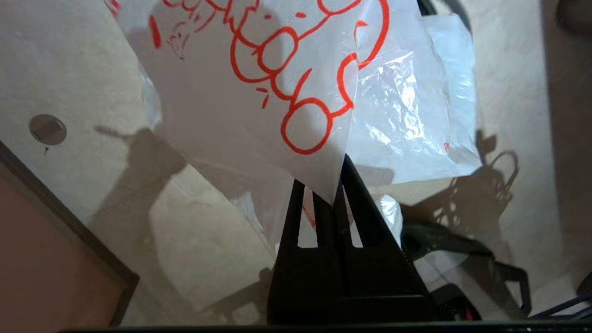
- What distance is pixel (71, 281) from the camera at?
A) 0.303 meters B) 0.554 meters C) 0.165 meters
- B
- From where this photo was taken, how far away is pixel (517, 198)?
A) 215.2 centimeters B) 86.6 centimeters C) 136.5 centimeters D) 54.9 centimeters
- B
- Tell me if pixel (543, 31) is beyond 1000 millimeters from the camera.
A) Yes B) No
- B
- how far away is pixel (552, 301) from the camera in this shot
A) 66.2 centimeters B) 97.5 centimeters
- B
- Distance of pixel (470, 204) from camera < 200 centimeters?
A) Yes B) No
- A
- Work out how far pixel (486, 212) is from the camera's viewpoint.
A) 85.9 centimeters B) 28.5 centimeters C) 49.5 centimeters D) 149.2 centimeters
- A
